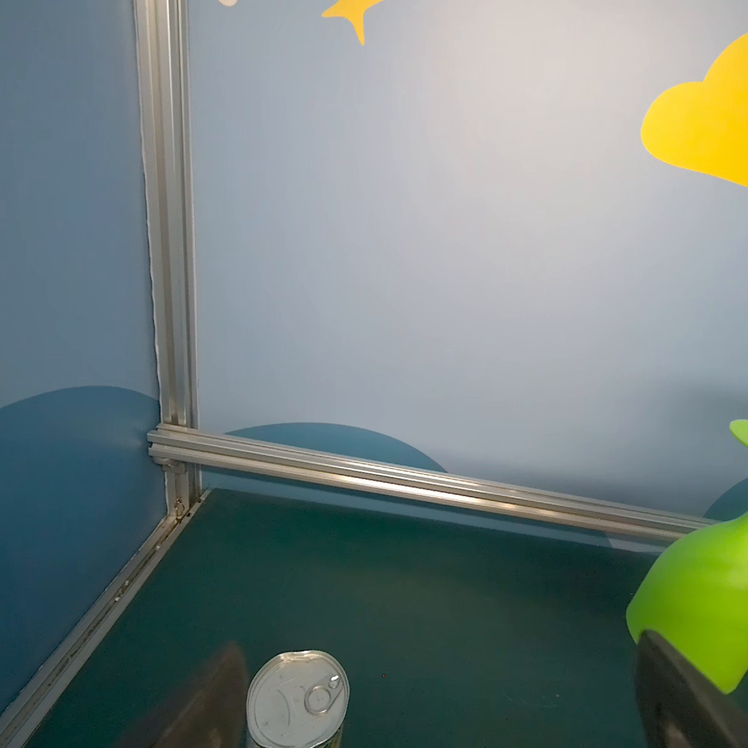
(1) Whether the tin can at <298, 700> is to the gripper's right. Return a boolean.
Solution: false
(2) To get the tin can at <298, 700> straight ahead of the gripper, up or down in its camera view? Reply in plain English.
Solution: Pointing the TCP at the tin can at <298, 700> means moving it in the image down.
